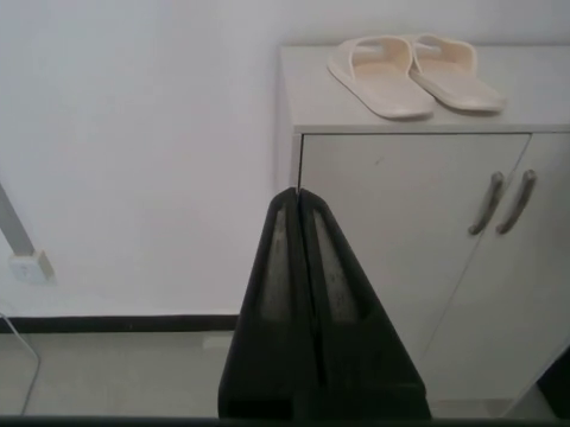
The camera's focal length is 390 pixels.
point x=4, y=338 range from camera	1.059 m
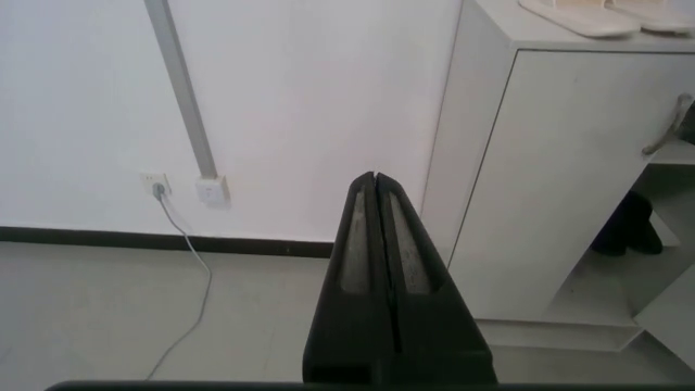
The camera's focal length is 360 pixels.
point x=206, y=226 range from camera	1.131 m
